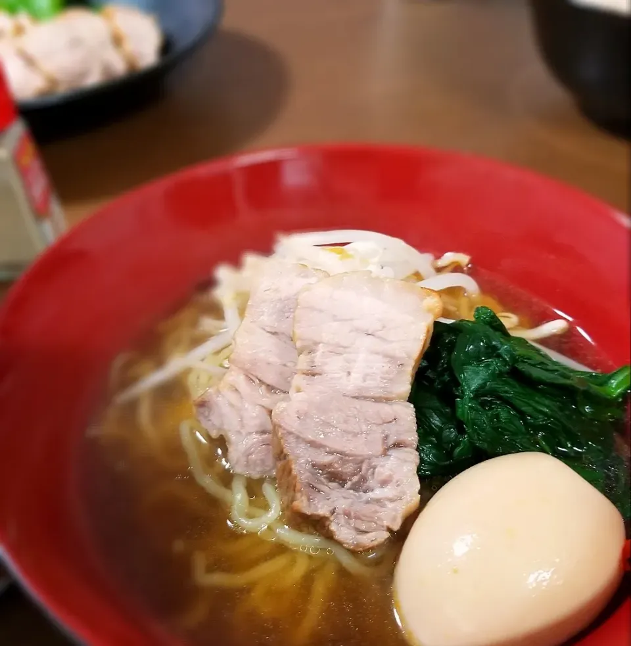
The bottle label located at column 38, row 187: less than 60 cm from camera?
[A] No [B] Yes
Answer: B
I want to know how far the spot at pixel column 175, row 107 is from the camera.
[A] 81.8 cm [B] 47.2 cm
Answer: B
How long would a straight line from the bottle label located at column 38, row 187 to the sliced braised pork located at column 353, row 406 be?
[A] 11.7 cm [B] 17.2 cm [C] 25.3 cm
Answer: B
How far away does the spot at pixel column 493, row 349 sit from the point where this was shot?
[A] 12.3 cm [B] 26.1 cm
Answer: B
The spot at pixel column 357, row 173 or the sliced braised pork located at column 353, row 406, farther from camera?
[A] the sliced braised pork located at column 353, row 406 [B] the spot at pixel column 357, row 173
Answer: B
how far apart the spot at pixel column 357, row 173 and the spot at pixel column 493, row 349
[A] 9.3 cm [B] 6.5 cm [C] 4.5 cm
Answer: A
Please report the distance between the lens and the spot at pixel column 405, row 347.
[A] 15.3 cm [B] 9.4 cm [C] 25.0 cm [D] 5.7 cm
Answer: C
